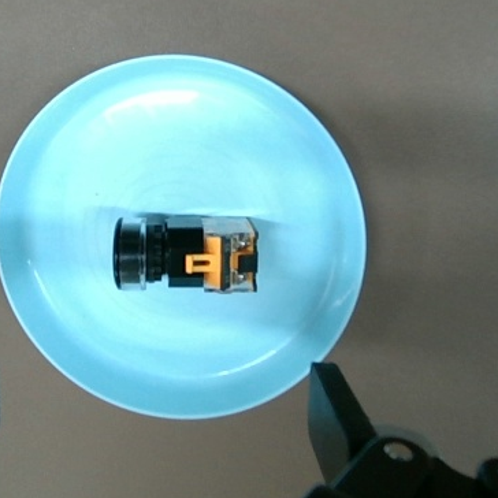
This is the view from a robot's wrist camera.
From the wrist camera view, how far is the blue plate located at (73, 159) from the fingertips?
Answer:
14.3 cm
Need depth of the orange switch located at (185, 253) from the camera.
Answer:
24.2 cm
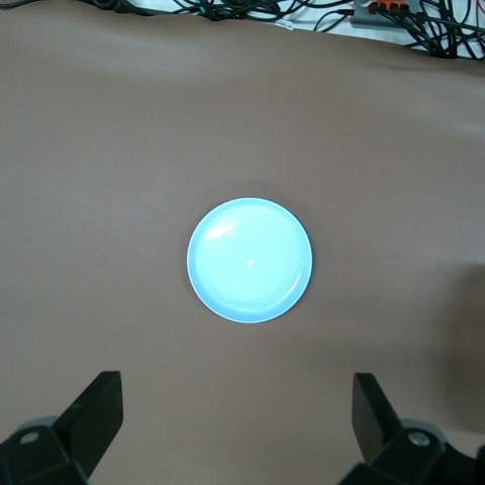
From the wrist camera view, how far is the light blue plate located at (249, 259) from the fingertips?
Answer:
43.4 cm
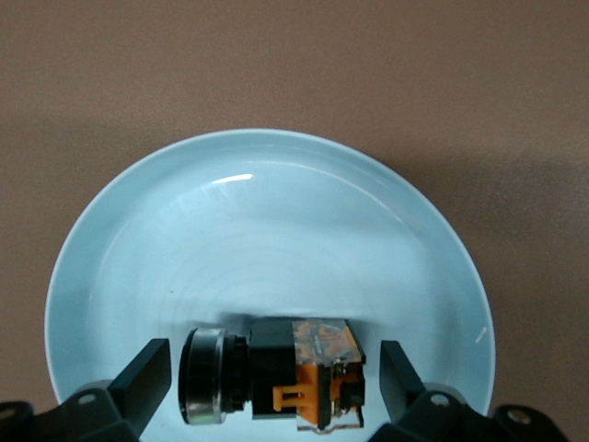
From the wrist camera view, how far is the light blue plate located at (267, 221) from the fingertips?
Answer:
6.6 cm
